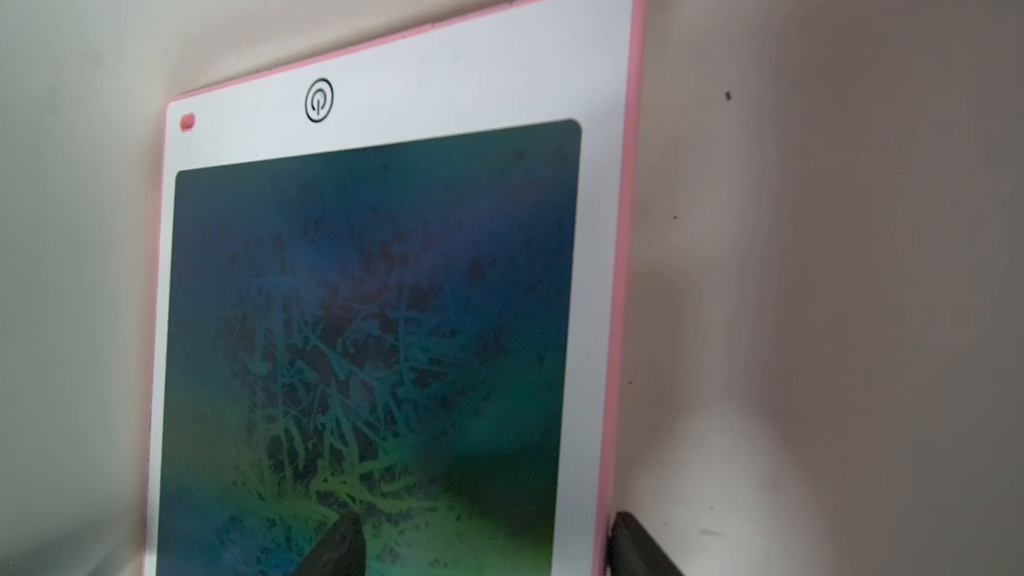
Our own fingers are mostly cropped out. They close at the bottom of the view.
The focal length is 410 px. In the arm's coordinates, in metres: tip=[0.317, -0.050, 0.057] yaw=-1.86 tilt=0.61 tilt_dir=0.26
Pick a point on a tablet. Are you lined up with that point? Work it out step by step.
Tablet: at (400, 185)
Spot straight below the gripper: (516, 510)
Offset right in the picture ≈ -0.029 m
Offset up in the picture ≈ 0.084 m
Picture right, in the arm's axes = (cos(yaw), sin(yaw)) = (cos(-1.86), sin(-1.86)) = (-0.285, -0.958)
Picture up, in the arm's axes = (-sin(yaw), cos(yaw)) = (0.958, -0.285)
Move = offset right × picture right + offset up × picture up = -0.029 × (-0.285, -0.958) + 0.084 × (0.958, -0.285) = (0.089, 0.004) m
Target = tip + move = (0.317, -0.050) + (0.089, 0.004) = (0.406, -0.046) m
Length of the move = √(0.089² + 0.004²) = 0.089 m
Lined up (within 0.02 m)? 0.089 ≥ 0.02, so no
